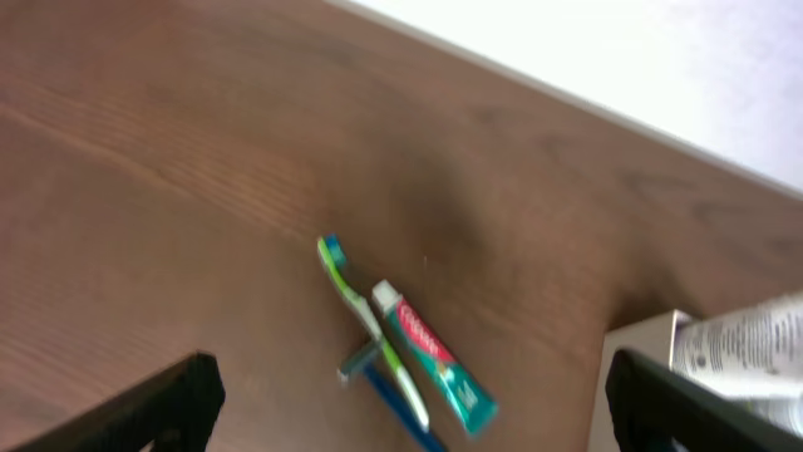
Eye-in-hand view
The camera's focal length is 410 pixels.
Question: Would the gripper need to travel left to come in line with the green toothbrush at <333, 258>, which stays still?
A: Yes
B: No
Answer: A

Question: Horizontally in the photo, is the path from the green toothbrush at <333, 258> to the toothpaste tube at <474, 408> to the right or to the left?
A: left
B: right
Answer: B

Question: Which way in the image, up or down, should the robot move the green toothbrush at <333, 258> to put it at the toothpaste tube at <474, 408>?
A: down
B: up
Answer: A

